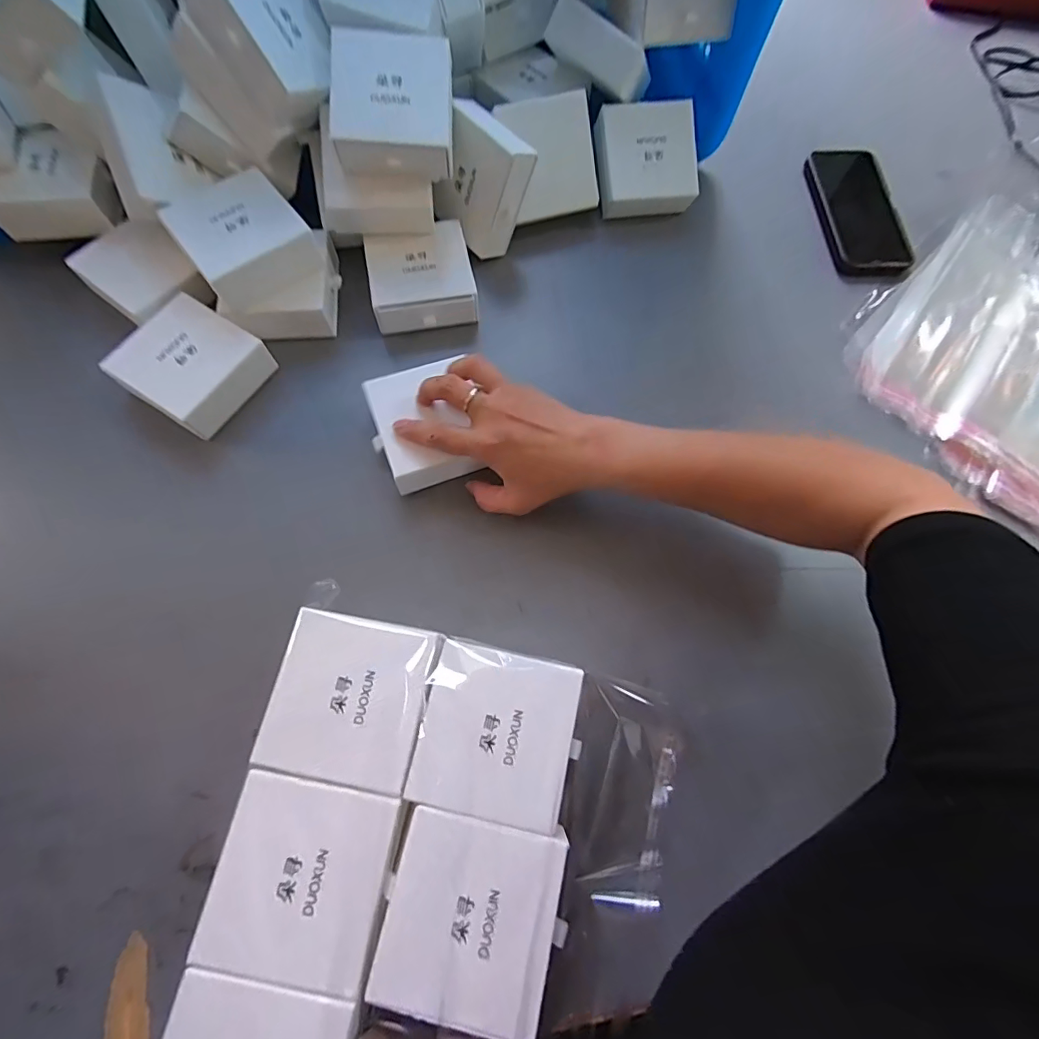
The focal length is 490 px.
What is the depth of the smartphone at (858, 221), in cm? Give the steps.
Edge pixels: (836, 150), (879, 278)
Actual size parallel to the image plane ≈ 14.8 cm
Apparent size = √((879 − 836)² + (278 − 150)²) = 135 px
Depth = focal length × actual size / apparent size = 490 × 14.8 / 135 = 53.7 cm
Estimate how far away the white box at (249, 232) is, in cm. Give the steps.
Edge pixels: (204, 187), (282, 291)
Actual size parallel to the image plane ≈ 11.1 cm
Apparent size = √((282 − 204)² + (291 − 187)²) = 130 px
Depth = focal length × actual size / apparent size = 490 × 11.1 / 130 = 41.8 cm
